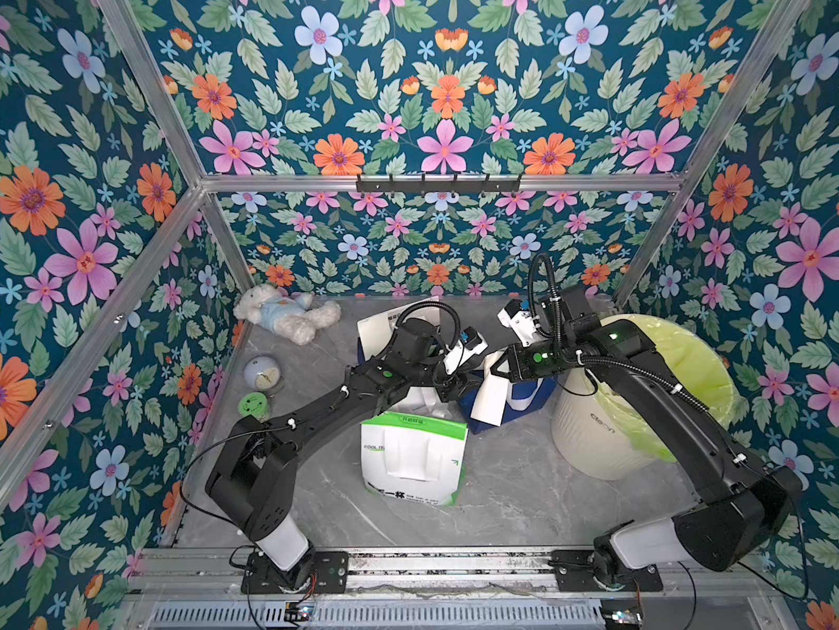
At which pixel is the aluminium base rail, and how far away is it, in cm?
(196, 571), 77.0 cm
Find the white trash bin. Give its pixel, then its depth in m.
(586, 426), 0.710 m
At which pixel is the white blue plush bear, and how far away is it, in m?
(292, 318), 1.041 m
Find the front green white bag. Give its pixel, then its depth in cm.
(414, 449), 72.4 cm
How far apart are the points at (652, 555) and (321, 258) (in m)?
1.03
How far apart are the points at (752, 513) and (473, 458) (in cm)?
56.6
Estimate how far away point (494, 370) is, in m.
0.73
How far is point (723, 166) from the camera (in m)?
0.86
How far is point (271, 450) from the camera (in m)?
0.48
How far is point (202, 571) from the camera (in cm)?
76.6
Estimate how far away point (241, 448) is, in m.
0.46
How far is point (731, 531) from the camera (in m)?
0.40
